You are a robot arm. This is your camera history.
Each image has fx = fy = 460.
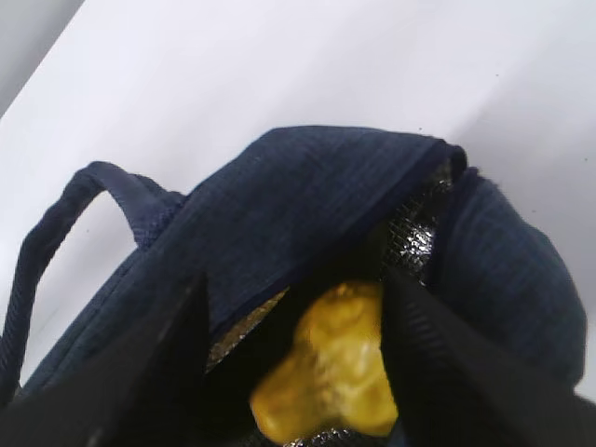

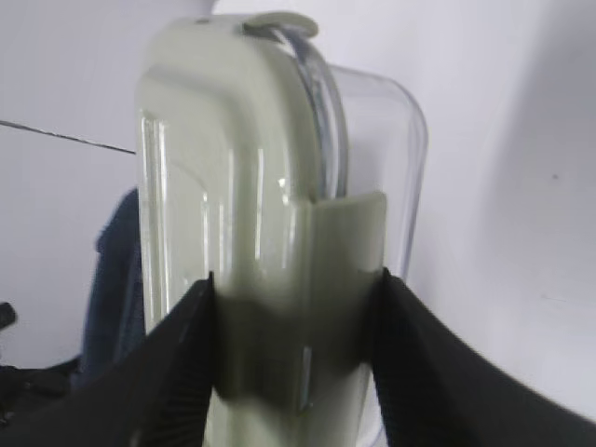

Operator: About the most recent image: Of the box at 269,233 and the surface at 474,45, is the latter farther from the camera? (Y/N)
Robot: Y
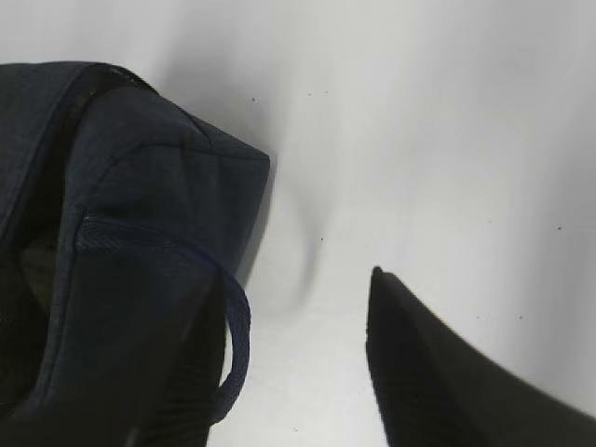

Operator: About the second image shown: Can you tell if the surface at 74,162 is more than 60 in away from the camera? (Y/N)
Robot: N
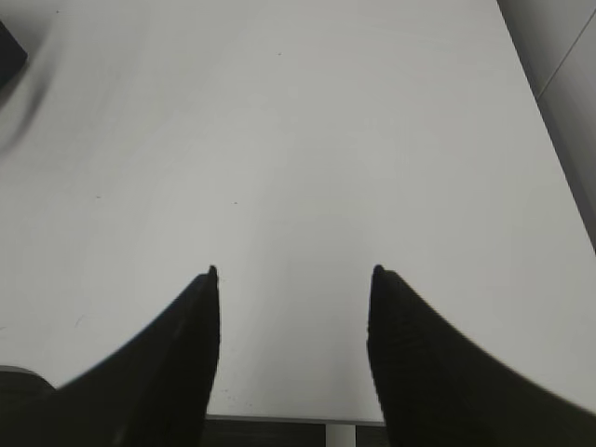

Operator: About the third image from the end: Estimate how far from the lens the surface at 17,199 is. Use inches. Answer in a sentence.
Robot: Measured from the camera, the surface at 17,199 is 28.6 in away.
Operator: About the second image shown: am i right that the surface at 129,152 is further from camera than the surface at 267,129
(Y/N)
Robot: Y
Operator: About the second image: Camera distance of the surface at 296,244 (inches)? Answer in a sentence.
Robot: From the lens, the surface at 296,244 is about 3.7 in away.
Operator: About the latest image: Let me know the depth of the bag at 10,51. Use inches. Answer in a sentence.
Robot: The bag at 10,51 lies at roughly 17.8 in from the camera.
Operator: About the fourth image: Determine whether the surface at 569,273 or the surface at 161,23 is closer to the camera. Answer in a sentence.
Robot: Of the surface at 569,273 and the surface at 161,23, the shallower in depth is the surface at 569,273.
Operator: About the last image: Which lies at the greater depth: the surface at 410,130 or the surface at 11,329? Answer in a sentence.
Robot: Comparing the surface at 11,329 and the surface at 410,130, the more distant object is the surface at 410,130.
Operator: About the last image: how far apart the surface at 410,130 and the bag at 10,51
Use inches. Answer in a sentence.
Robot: The distance of the surface at 410,130 from the bag at 10,51 is about 15.9 in.
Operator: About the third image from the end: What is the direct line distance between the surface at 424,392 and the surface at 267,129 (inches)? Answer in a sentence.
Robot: The straight-line distance between the surface at 424,392 and the surface at 267,129 is 2.3 in.
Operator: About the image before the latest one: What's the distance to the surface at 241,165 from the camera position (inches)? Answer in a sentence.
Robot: The distance between the lens and the surface at 241,165 is 13.2 in.
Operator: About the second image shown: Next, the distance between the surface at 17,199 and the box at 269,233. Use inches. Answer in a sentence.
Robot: As the crow flies, the surface at 17,199 to the box at 269,233 is 30.2 in.
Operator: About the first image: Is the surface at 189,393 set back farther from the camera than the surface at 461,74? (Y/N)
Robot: N
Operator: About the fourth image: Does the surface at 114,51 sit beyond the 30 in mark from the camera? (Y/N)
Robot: N
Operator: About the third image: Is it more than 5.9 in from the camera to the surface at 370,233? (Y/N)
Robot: Y
